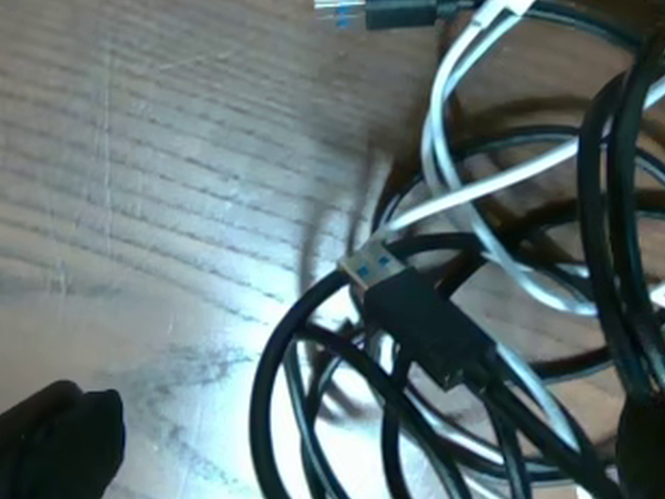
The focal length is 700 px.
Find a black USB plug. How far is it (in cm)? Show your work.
Position in the image: (442, 338)
Endpoints: (347, 257), (477, 373)
Size in pixels = √((477 − 347)² + (373 − 257)²) = 174 px
Actual size ≈ 3.9 cm
Depth = focal length × actual size ÷ size in pixels = 700 × 3.9 ÷ 174 = 15.7 cm
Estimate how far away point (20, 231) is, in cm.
19.9
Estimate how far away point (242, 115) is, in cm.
18.9
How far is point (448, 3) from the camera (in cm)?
17.0
